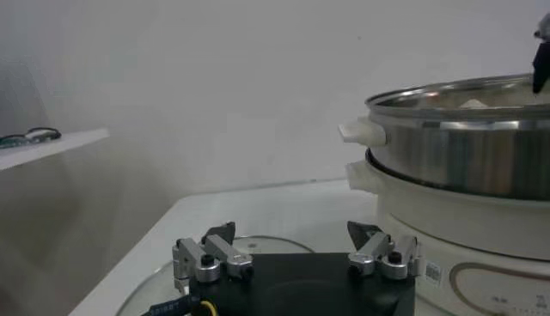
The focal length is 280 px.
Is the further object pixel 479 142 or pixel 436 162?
pixel 436 162

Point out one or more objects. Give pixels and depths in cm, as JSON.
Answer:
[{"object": "lid", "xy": [145, 296], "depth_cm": 39.1}, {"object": "steamer", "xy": [464, 162], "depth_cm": 23.0}]

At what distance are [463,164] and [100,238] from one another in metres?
0.918

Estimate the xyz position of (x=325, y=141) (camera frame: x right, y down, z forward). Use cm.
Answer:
(12.2, -5.2, 69.0)

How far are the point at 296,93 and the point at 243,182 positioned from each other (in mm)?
261

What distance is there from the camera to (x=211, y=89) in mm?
674

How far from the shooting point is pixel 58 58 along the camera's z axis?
2.229ft

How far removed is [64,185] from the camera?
77.9 centimetres

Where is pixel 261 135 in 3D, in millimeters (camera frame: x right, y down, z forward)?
(-33, -67, 697)

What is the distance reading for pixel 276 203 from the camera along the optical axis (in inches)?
24.78

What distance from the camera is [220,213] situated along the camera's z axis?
2.022ft

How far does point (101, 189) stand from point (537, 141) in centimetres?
88.2

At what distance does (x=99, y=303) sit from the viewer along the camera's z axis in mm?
394

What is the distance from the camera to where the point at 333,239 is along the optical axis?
1.513 feet

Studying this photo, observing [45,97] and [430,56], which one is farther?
[45,97]

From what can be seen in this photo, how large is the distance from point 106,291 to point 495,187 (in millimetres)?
498

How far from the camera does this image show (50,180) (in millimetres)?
779

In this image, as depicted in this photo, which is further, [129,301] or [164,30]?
[164,30]
